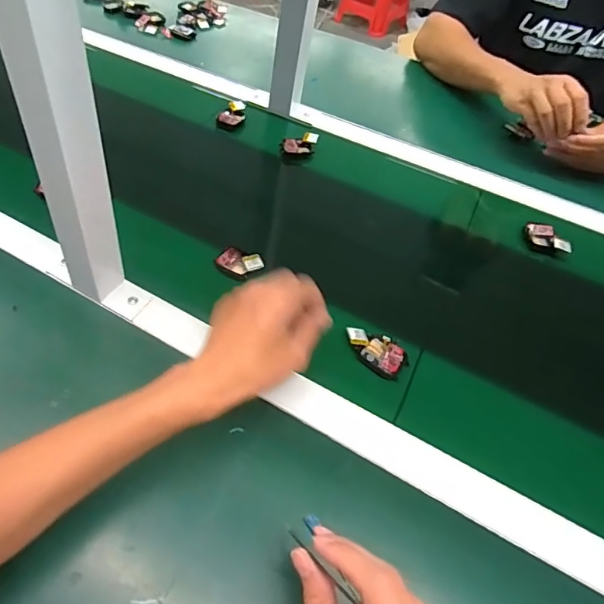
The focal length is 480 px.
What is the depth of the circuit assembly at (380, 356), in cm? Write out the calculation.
Edges: (346, 328), (403, 367)
True span ≈ 6.9 cm
Span in the image = √((403 − 346)² + (367 − 328)²) = 69 px
Distance = focal length × true span ÷ span in the image = 480 × 6.9 ÷ 69 = 48.0 cm
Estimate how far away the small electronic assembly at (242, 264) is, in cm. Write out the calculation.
Edges: (216, 257), (263, 270)
True span ≈ 5.5 cm
Span in the image = √((263 − 216)² + (270 − 257)²) = 49 px
Distance = focal length × true span ÷ span in the image = 480 × 5.5 ÷ 49 = 53.9 cm
